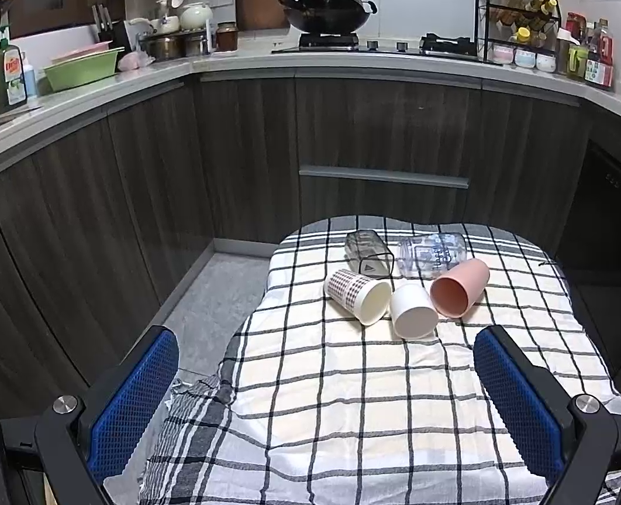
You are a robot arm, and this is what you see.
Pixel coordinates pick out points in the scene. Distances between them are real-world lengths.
how far away is the spot at pixel column 351, row 57 from the spot at pixel column 563, row 296 0.862 m.
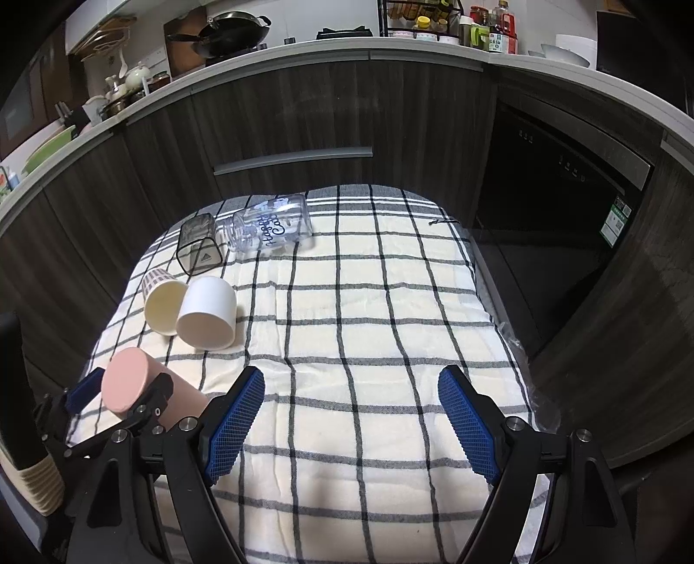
how far away is the spot at pixel column 351, row 433 from the spot at pixel column 243, row 136 0.925 m.
